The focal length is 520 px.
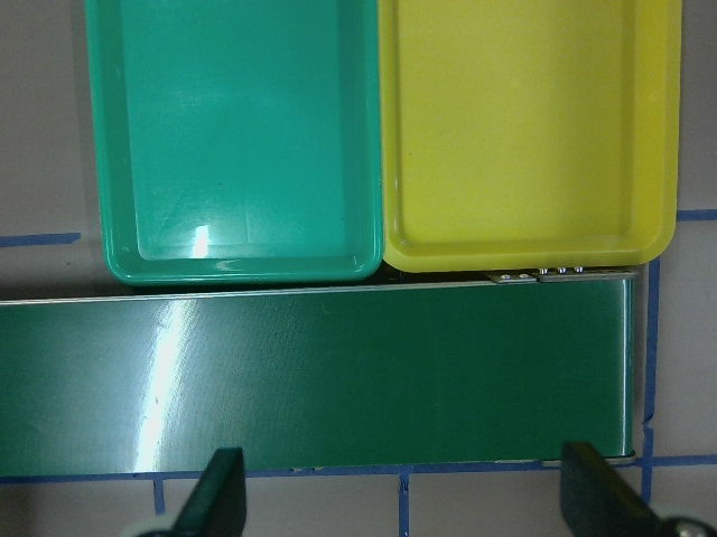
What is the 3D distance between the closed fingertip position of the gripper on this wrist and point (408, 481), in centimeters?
38.3

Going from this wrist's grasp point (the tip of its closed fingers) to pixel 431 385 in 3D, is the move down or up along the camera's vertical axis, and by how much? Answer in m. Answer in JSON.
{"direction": "down", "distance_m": 0.040}

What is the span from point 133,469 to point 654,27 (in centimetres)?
58.9

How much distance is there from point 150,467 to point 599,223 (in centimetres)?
45.5

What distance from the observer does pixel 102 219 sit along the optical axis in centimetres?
46.8

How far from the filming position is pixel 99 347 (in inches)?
17.16

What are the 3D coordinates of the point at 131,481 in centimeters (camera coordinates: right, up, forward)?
(-22.7, -21.1, 51.5)

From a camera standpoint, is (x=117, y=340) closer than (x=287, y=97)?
Yes

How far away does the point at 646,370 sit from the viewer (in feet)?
1.623

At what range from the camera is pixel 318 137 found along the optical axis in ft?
1.557

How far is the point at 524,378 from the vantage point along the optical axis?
0.431m

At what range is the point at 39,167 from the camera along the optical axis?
0.487 metres

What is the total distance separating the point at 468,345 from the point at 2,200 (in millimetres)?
450

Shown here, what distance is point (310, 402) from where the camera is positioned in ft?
1.435

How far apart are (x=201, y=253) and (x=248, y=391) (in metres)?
0.140

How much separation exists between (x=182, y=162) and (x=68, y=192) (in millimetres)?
113

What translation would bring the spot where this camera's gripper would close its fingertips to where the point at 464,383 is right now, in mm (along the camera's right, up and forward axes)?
(74, -38, 272)

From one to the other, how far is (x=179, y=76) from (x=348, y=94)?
0.507ft

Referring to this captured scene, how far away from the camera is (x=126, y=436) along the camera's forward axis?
44.5 cm

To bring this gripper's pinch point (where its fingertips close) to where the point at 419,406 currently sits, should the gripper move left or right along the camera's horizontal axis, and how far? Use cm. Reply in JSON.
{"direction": "right", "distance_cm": 3.7}

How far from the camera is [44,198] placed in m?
0.490

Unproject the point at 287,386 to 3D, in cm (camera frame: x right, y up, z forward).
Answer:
(-6.2, -9.9, 43.7)

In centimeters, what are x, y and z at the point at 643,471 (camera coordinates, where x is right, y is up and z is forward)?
(27.6, -19.9, 50.7)

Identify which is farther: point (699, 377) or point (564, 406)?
point (699, 377)
